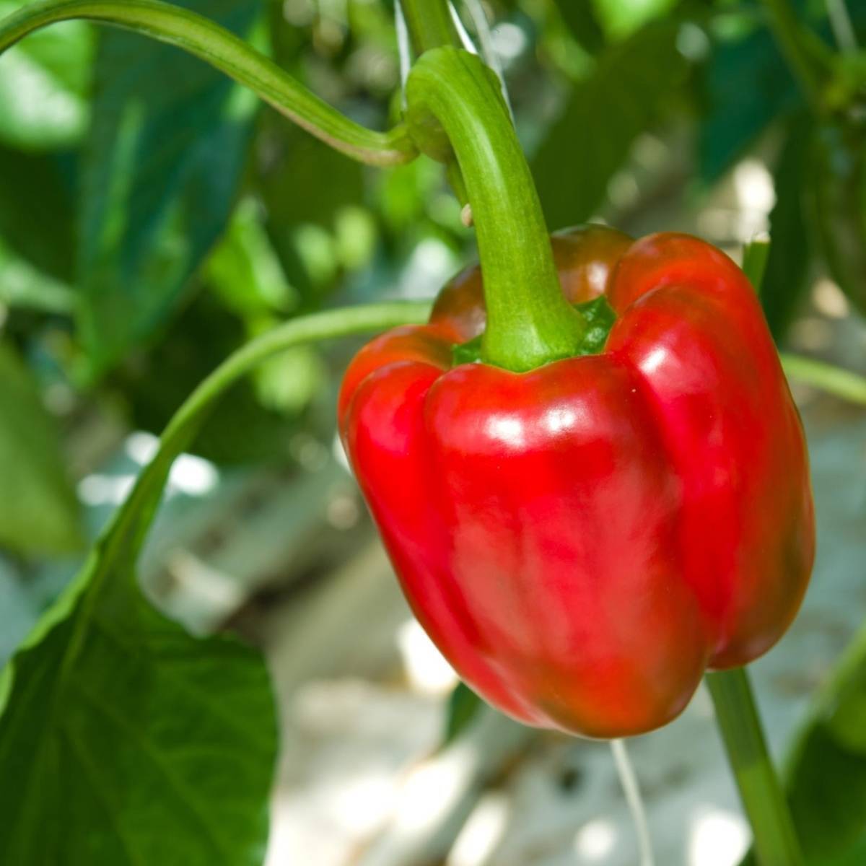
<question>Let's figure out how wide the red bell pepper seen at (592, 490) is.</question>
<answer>0.084 meters</answer>
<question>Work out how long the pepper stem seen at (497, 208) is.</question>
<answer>0.058 meters</answer>
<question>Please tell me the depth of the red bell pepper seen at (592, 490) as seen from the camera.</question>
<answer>0.314 meters</answer>
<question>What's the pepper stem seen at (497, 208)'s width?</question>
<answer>0.012 meters</answer>
